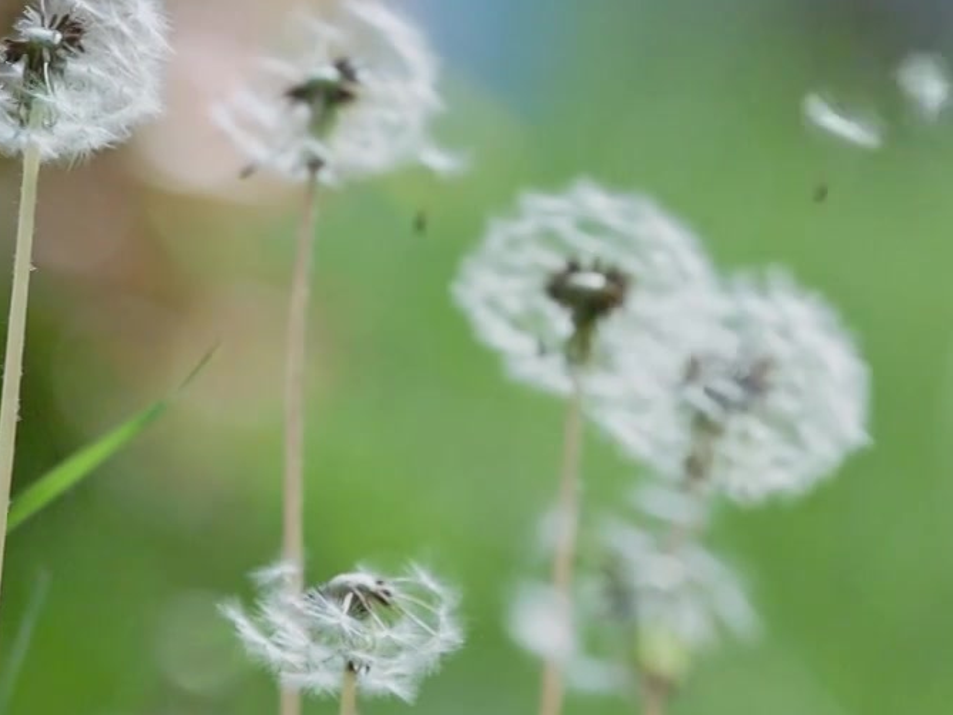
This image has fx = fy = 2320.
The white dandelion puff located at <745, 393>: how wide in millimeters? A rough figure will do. 47 millimeters.
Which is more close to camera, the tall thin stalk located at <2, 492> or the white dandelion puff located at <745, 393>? The tall thin stalk.
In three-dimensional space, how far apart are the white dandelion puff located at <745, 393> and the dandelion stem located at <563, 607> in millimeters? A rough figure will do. 49 millimeters.
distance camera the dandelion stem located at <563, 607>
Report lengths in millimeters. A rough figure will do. 403 millimeters.
